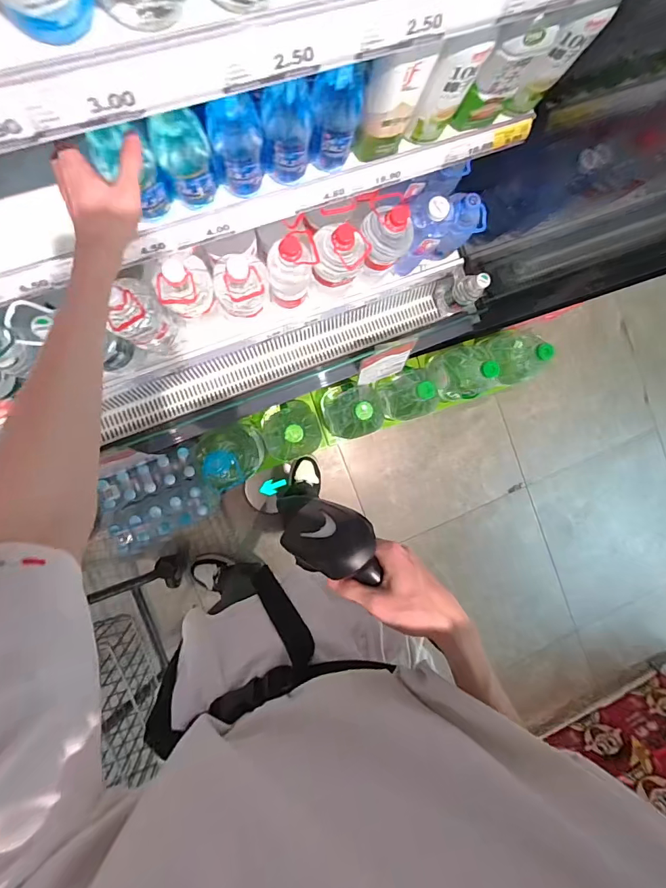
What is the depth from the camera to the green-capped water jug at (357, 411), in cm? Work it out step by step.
Opposite edges: (321, 409), (385, 409)
True size parallel to the image plane ≈ 18.4 cm
Size in pixels = 385 - 321 = 64 px
Focal length ≈ 430 px
Distance from the camera = focal length · true size / size in pixels = 430 · 18.4 / 64 = 123.6 cm
